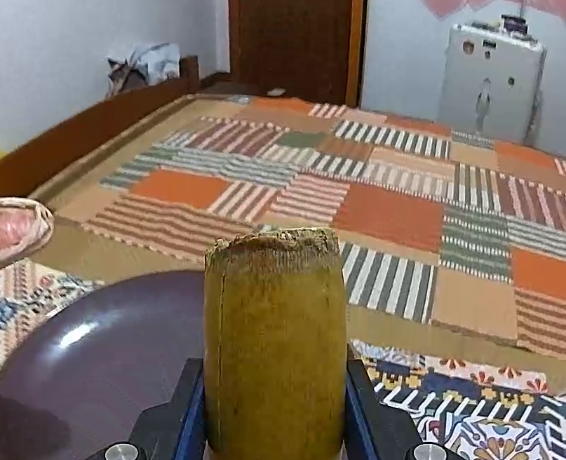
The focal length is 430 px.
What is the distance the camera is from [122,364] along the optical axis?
0.217 metres

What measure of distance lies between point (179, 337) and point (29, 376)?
89 millimetres

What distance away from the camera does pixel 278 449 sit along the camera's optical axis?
8.7 cm

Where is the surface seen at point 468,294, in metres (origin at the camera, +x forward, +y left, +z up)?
(0.563, -0.259, -0.085)

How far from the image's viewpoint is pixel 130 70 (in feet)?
5.588

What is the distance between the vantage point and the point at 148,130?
1058mm

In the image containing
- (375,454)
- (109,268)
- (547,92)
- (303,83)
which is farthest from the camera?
(303,83)

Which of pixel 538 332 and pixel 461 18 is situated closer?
pixel 538 332

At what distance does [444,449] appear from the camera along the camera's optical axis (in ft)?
0.242

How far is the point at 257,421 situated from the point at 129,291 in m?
0.189

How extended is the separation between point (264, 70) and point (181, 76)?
1.514m

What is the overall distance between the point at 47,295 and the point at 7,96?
53.74 inches

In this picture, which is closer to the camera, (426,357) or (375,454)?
(375,454)

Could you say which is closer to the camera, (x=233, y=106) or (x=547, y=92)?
(x=233, y=106)

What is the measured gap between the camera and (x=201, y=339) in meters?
0.232

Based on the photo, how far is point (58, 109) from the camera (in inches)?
59.91

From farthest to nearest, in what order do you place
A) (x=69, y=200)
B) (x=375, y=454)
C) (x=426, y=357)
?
(x=69, y=200) → (x=426, y=357) → (x=375, y=454)

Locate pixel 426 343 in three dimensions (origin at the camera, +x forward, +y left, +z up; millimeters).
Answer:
(488, -173, -133)

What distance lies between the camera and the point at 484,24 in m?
1.415

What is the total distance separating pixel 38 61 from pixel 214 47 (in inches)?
58.39

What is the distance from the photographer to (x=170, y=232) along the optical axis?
0.673m

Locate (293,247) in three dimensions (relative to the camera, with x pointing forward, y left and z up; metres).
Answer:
(0.090, -0.002, -0.004)

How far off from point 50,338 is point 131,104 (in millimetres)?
949
